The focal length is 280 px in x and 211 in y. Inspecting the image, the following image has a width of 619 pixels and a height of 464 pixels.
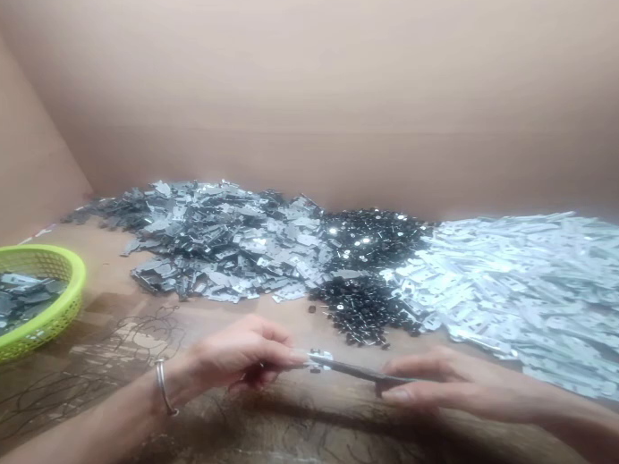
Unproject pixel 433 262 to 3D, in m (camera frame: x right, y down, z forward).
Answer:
(0.183, 0.066, 0.473)

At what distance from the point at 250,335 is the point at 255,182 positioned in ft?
1.463

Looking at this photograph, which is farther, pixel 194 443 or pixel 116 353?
pixel 116 353

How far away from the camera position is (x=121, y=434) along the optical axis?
150 mm

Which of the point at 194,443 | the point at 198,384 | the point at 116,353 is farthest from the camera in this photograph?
the point at 116,353

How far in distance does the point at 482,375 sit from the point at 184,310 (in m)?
0.320

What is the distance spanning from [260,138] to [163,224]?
26.0cm

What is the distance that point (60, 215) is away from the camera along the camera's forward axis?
0.525m

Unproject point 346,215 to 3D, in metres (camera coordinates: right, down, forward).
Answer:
(0.062, -0.036, 0.562)

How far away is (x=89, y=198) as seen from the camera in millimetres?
598

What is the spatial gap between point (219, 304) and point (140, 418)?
208 millimetres

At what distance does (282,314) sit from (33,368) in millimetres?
308

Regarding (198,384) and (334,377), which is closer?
(198,384)

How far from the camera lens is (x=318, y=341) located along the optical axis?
0.329 m

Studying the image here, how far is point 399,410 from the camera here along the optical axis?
266mm

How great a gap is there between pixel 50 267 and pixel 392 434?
49.7 centimetres

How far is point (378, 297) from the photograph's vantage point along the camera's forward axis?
0.392 m

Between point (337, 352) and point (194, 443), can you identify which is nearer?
point (194, 443)

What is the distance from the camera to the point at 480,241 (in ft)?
1.772

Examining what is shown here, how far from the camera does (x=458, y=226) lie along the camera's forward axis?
0.607 m

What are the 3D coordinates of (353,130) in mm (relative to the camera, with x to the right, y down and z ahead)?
(60, -203, 493)

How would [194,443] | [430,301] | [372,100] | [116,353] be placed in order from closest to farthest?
[194,443], [116,353], [430,301], [372,100]

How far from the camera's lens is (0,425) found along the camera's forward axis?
18.5 centimetres
